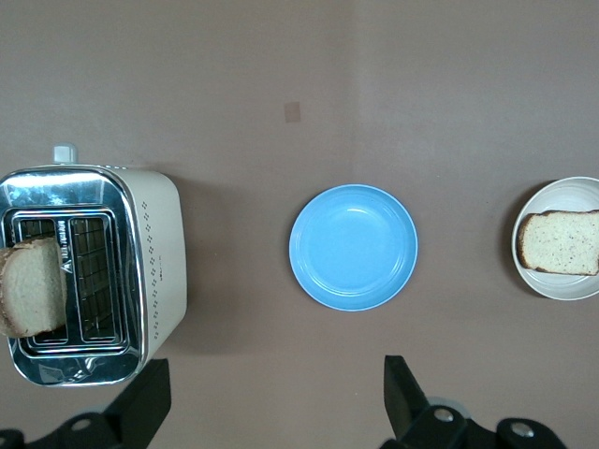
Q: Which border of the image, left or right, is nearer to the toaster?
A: left
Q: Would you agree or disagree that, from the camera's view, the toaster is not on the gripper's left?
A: disagree
